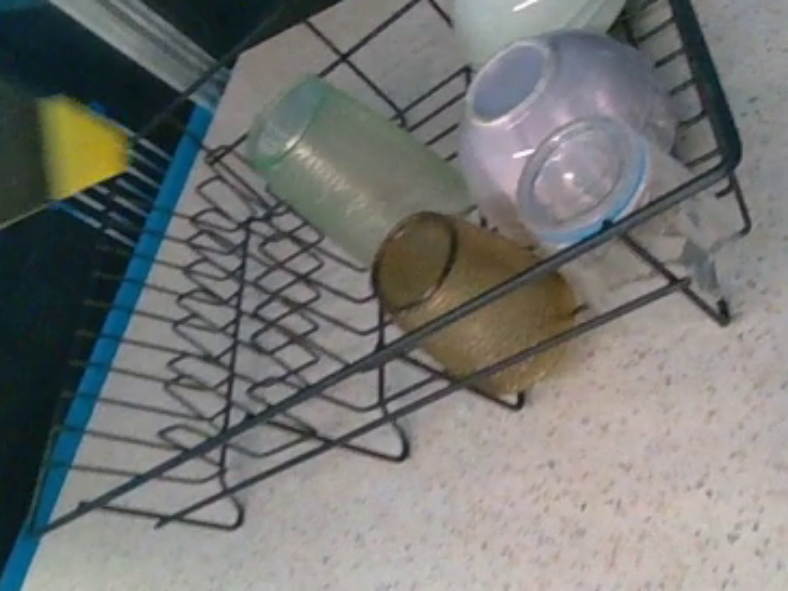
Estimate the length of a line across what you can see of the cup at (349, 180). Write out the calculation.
True size ≈ 7.0 cm
Opposite edges: (314, 225), (395, 123)
Size in the image = √((395 − 314)² + (225 − 123)²) = 130 px
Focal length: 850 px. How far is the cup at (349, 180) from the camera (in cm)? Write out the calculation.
Depth = focal length × true size ÷ size in the image = 850 × 7.0 ÷ 130 = 45.8 cm
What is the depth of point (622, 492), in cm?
37.4
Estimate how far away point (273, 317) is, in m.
0.64
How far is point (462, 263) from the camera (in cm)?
35.9
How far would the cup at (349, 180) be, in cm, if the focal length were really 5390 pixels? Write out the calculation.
Depth = focal length × true size ÷ size in the image = 5390 × 7.0 ÷ 130 = 290.2 cm
